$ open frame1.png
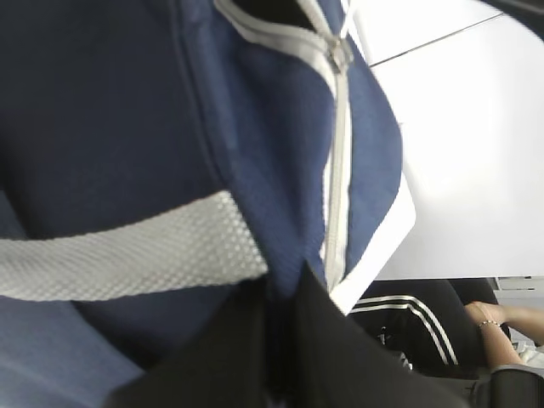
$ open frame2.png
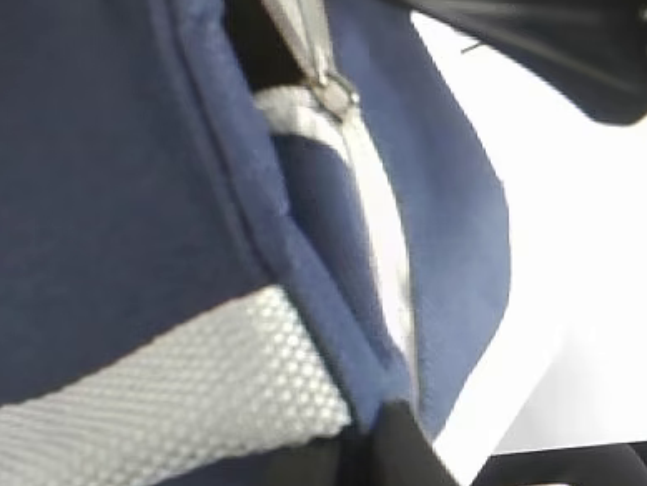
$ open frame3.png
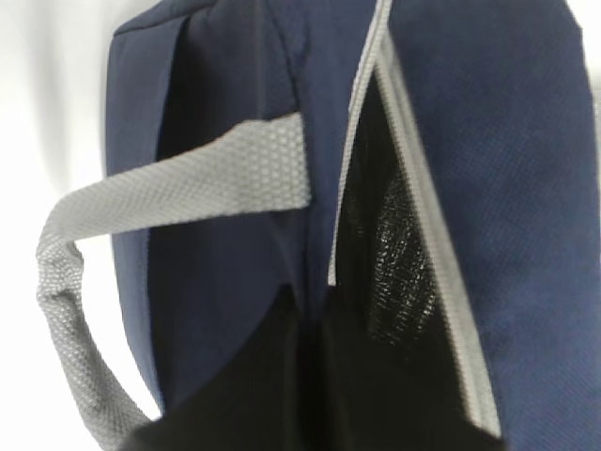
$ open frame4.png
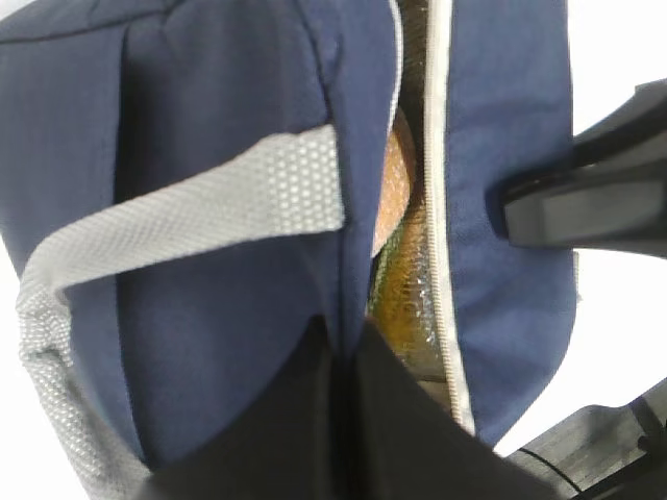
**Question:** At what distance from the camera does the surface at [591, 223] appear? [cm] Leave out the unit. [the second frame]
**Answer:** 73.3

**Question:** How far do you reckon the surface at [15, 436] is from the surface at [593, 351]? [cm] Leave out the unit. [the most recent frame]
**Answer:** 43.4

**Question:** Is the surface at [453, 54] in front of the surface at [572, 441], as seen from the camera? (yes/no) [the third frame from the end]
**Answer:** yes

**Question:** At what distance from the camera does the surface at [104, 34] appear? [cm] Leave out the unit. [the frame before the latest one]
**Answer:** 29.0

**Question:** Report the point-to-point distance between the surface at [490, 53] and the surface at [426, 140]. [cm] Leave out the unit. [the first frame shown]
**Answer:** 15.8

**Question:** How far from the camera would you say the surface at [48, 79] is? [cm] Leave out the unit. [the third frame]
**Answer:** 28.5

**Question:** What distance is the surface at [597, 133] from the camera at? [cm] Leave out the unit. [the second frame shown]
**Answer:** 70.6

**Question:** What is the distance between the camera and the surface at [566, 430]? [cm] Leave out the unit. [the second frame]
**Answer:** 80.8

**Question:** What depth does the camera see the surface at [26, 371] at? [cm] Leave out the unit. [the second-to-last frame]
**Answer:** 30.0

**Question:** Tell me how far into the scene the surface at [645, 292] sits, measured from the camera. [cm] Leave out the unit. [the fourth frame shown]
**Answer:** 47.0

